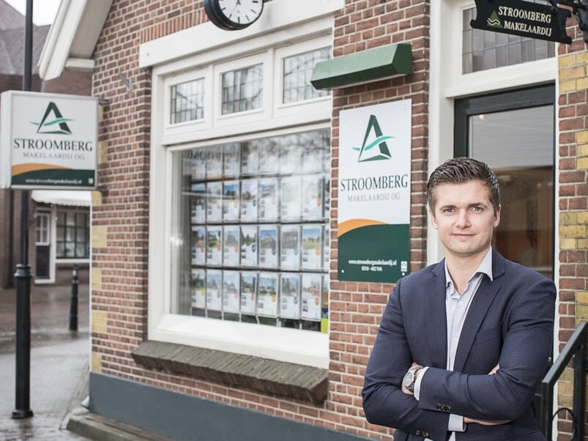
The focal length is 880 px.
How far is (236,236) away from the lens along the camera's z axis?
321 inches

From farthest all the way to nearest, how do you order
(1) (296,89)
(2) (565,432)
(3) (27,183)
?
(3) (27,183) > (1) (296,89) > (2) (565,432)

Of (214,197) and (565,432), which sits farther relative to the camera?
(214,197)

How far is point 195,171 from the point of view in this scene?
860 centimetres

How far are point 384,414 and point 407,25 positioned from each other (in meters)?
3.79

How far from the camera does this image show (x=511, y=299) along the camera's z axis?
8.57 feet

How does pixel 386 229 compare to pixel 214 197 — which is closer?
pixel 386 229

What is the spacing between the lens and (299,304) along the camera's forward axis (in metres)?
7.33

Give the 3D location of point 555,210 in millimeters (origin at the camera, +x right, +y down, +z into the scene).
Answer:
(1478, -56, 4949)

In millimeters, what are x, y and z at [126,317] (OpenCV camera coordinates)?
(-1681, 973, 8881)

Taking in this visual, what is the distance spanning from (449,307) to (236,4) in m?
4.96

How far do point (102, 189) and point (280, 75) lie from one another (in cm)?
275

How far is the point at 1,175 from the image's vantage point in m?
8.48

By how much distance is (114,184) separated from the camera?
9.13 metres

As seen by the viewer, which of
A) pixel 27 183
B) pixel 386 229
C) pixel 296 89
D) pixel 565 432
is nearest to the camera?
pixel 565 432

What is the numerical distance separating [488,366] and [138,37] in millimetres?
6943

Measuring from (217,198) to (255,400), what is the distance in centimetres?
203

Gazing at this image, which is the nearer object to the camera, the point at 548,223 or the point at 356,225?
the point at 548,223

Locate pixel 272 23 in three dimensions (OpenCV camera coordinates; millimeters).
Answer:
(-172, -1594, 7151)

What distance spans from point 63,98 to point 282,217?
2.75m

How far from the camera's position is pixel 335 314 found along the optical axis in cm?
647

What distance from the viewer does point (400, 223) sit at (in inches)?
234

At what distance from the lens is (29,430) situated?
29.1 ft
